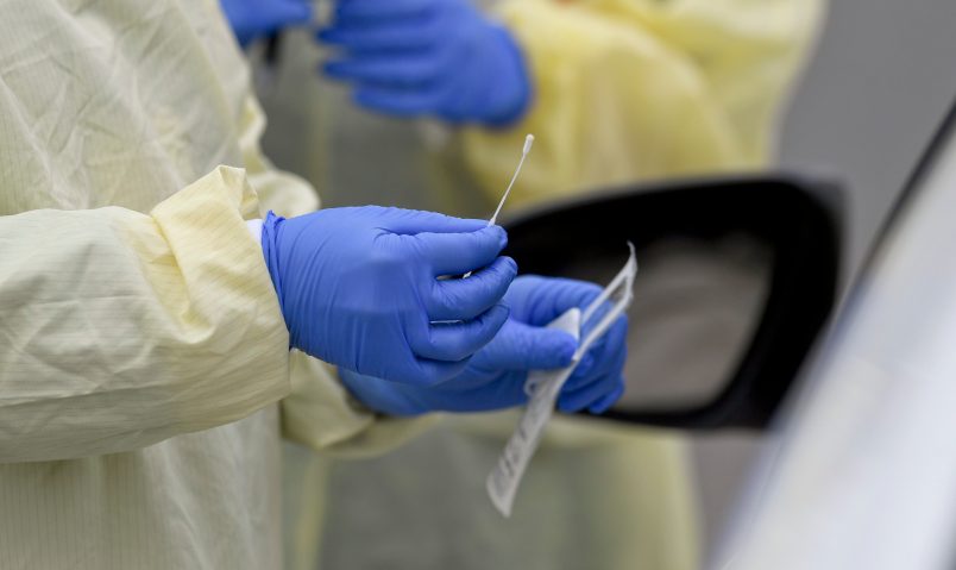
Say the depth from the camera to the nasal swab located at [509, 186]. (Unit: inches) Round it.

The nasal swab located at [509, 186] is at a depth of 33 in.

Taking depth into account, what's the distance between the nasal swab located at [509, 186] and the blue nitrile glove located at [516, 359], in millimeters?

From the nasal swab located at [509, 186] to the blue nitrile glove located at [516, 359] it is 92 mm.

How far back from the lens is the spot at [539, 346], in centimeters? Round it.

The estimated depth of the spot at [539, 346] from the camera is 86 cm.

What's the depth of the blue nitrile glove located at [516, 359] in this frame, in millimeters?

The blue nitrile glove located at [516, 359] has a depth from the camera of 866 mm.

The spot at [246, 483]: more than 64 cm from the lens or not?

Yes.

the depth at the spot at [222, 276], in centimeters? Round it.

The spot at [222, 276] is at a depth of 75 cm.

